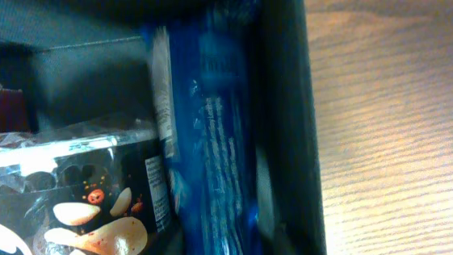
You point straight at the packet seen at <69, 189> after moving 2.1 inches to the left and 0.8 inches up.
